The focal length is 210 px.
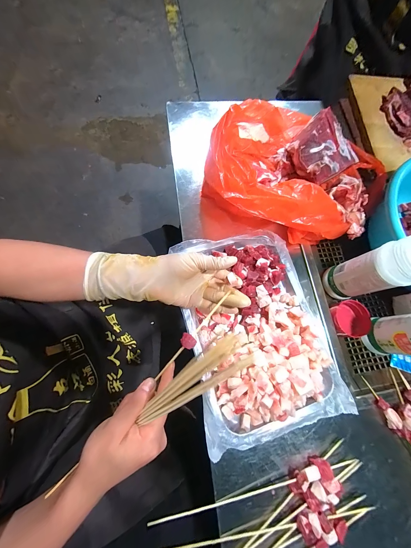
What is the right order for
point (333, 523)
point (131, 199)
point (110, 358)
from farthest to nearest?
point (131, 199)
point (110, 358)
point (333, 523)

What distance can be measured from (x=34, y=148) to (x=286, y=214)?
4.175 ft

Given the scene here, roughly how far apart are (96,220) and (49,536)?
101.0 cm

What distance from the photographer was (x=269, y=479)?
1.024ft

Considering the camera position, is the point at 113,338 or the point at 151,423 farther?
the point at 113,338

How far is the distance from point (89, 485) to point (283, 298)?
341mm

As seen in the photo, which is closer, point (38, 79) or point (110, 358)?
point (110, 358)

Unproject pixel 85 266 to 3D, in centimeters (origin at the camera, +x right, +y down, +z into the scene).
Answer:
(-15.1, -1.0, 27.0)

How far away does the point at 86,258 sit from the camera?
27.6 centimetres

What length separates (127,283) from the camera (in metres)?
0.271

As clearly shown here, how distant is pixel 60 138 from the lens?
1142mm

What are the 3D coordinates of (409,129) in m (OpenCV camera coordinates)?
(0.462, -0.328, 0.485)

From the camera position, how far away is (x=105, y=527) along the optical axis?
1.004ft

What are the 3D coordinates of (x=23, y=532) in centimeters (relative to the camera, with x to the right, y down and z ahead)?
(-17.6, 25.1, 20.8)

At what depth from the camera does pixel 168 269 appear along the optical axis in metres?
0.267

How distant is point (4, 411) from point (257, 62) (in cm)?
207.9

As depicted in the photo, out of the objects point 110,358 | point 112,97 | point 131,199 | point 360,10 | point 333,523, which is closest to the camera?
point 333,523

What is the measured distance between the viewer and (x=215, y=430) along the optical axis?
0.994 ft

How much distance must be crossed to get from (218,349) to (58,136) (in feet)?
4.630

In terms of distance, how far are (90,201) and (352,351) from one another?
1073 millimetres

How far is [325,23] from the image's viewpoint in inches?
24.99

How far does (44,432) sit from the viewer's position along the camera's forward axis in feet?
0.960

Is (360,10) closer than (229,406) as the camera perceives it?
No
